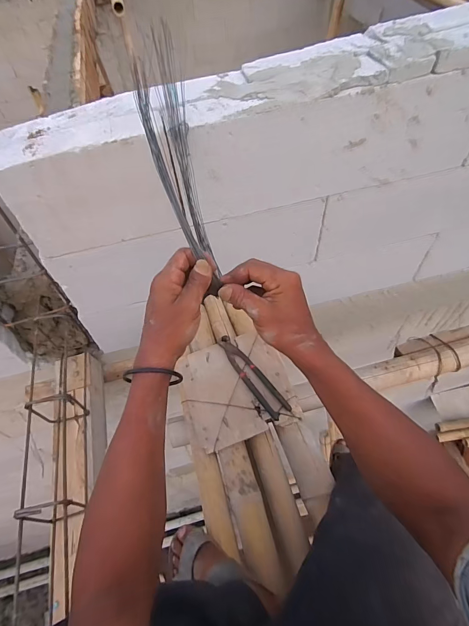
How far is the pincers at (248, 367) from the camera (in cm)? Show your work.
Edges: (222, 336), (283, 414)
Real size ≈ 21.3 cm
Apparent size = √((283 - 222)² + (414 - 336)²) = 99 px
Focal length ≈ 350 px
Depth = focal length · real size / apparent size = 350 · 21.3 / 99 = 75.3 cm
